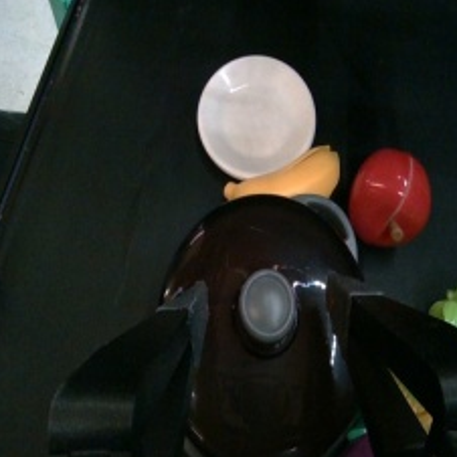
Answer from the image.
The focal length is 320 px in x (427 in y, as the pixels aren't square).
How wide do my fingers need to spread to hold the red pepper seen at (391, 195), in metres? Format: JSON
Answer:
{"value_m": 0.053}
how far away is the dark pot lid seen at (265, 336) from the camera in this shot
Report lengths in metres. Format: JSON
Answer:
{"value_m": 0.127}
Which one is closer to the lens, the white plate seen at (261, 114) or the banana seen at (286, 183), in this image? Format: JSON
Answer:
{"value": "banana"}
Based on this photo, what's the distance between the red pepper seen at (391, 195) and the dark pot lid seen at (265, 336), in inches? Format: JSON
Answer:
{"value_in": 5.2}
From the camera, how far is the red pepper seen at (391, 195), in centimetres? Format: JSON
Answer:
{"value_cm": 21.1}
